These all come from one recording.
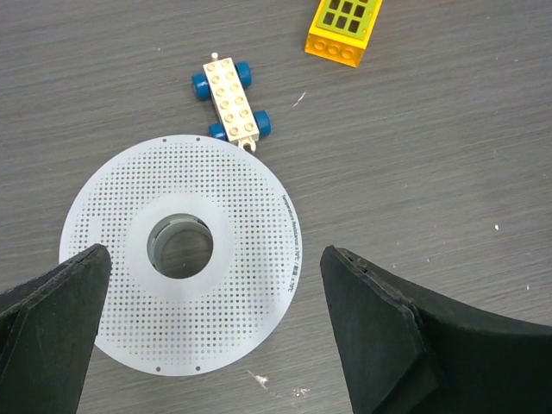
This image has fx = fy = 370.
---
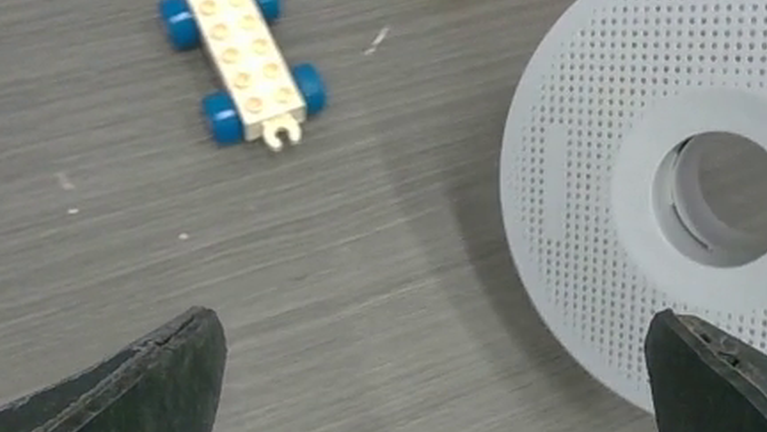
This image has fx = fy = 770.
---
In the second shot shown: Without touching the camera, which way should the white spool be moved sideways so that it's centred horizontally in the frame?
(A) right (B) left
(B) left
